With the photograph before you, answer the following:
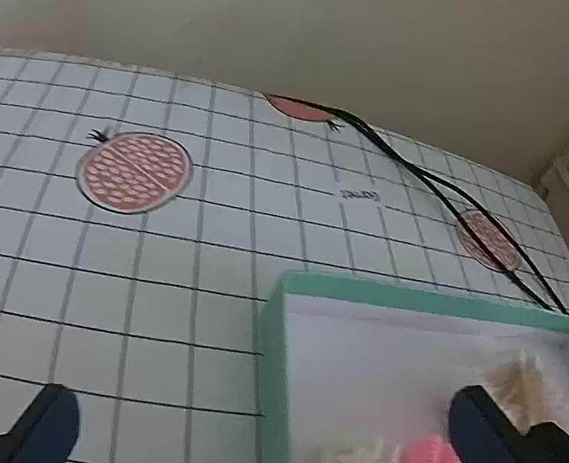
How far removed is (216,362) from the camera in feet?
0.611

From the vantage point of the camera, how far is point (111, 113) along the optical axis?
269 millimetres

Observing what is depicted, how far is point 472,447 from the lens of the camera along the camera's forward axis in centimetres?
8.9

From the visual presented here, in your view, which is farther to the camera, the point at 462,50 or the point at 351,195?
the point at 462,50

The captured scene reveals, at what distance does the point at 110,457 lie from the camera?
0.471 feet

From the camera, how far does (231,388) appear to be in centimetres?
18.0

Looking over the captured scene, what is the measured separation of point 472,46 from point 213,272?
1.147ft

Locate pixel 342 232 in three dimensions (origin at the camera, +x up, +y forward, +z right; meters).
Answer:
(-0.001, 0.266, 0.034)

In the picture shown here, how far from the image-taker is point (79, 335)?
171mm

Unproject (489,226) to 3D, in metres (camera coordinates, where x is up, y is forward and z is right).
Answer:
(0.006, 0.331, 0.164)

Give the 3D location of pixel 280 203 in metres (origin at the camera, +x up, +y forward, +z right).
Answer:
(0.016, 0.264, -0.002)

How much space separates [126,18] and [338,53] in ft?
0.657

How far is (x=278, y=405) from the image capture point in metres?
0.159

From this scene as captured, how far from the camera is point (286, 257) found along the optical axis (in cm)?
23.9

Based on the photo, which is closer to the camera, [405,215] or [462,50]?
[405,215]

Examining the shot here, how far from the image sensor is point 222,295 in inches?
8.24

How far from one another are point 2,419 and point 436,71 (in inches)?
17.60

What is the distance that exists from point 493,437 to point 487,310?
0.547ft

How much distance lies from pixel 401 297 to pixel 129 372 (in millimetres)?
131

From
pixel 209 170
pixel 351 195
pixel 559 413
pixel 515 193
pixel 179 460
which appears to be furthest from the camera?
pixel 515 193

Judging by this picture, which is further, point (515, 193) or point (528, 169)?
point (528, 169)

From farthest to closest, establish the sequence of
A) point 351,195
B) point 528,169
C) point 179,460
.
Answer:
1. point 528,169
2. point 351,195
3. point 179,460

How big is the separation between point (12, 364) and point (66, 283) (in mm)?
46
